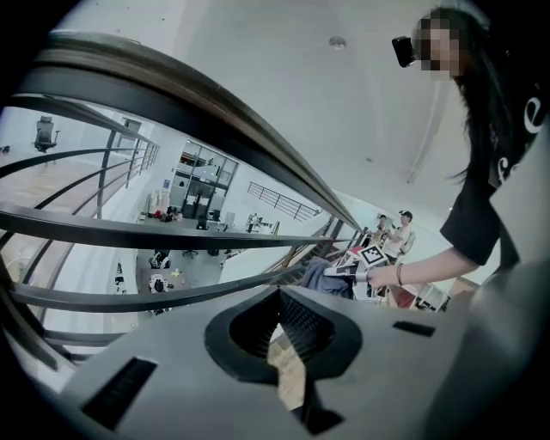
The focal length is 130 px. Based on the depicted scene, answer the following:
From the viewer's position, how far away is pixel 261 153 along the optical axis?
0.800 ft

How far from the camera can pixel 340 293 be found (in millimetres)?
364

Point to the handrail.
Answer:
[214,103]

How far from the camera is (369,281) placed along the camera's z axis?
30.9cm

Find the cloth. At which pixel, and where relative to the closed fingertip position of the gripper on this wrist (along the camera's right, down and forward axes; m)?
(320, 274), offset (0.134, 0.129, 0.298)

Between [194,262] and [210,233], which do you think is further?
[194,262]

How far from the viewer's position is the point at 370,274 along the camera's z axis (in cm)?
30.8

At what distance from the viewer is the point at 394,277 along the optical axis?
0.897 ft

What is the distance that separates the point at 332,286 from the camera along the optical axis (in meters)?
0.368

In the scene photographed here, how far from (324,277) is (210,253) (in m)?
6.513

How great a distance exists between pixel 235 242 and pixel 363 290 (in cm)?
37.2

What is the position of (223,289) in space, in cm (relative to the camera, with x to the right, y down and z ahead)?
(-17.8, 21.9, 36.7)

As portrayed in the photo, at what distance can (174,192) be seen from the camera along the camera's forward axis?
6.307 m

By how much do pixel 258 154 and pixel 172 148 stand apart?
8.199 metres

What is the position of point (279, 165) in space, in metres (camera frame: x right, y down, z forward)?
(0.002, -0.130, 0.291)

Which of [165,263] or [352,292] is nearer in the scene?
[352,292]

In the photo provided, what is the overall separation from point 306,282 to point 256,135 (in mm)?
436

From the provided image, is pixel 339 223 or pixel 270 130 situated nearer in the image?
pixel 270 130

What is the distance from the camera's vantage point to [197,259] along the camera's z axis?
16.339 feet
